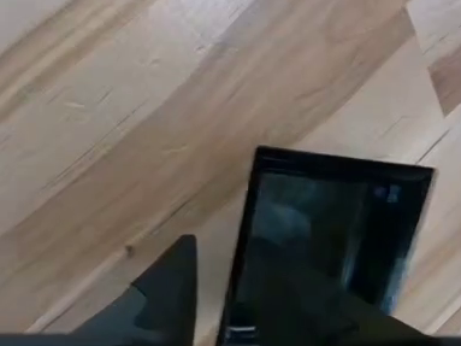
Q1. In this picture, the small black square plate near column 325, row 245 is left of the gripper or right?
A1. right

